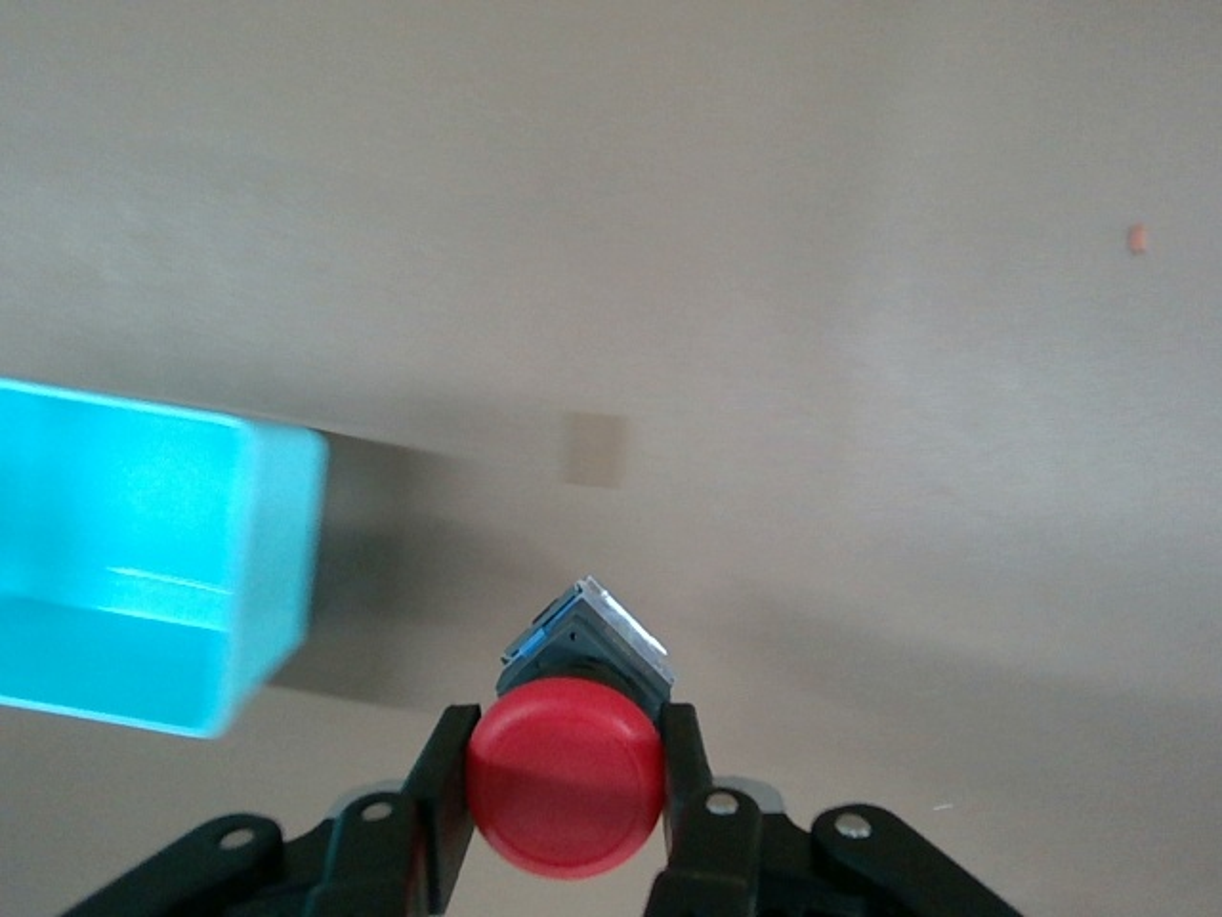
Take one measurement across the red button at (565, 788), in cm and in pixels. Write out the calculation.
Actual size ~ 3.7 cm
Opposite edges: (565, 679), (565, 877)
Size in pixels = 877 - 679 = 198 px
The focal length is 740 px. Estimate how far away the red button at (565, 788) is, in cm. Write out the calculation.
Distance = focal length * actual size / size in pixels = 740 * 3.7 / 198 = 13.8 cm
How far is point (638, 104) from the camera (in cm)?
28.9
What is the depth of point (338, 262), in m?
0.30
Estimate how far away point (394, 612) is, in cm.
31.1
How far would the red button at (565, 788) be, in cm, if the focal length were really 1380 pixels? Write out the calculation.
Distance = focal length * actual size / size in pixels = 1380 * 3.7 / 198 = 25.8 cm
